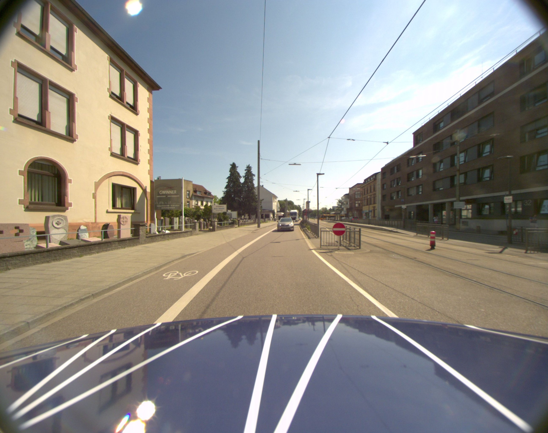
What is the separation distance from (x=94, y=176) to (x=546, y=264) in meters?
19.4

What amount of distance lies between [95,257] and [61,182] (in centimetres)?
449

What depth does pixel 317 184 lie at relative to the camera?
13552 millimetres

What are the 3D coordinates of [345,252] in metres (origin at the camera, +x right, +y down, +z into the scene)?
(3.13, 1.50, 8.58)

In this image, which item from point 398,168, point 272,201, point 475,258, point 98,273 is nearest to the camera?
point 98,273

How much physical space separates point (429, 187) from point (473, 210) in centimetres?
912

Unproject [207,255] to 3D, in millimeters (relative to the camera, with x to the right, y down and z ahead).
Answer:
(-3026, 1660, 8621)

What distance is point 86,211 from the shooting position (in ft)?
32.1

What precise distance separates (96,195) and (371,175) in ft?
209

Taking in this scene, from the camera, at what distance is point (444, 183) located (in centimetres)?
2872

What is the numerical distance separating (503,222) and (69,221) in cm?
3365

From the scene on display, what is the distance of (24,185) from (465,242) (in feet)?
73.8

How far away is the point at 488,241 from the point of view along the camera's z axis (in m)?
12.2

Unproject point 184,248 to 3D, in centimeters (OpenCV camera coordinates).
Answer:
(-466, 156, 993)

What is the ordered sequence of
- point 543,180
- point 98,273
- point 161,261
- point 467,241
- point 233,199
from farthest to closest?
point 233,199
point 543,180
point 467,241
point 161,261
point 98,273

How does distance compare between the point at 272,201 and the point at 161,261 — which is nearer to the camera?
the point at 161,261

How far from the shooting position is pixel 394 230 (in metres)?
19.7

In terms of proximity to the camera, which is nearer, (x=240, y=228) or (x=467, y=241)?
(x=467, y=241)

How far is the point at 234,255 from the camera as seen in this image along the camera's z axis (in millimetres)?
8513

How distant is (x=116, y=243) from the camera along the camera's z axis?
8.16m

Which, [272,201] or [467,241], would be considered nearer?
[467,241]

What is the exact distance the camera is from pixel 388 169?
47151mm

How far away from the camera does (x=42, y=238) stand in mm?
6968
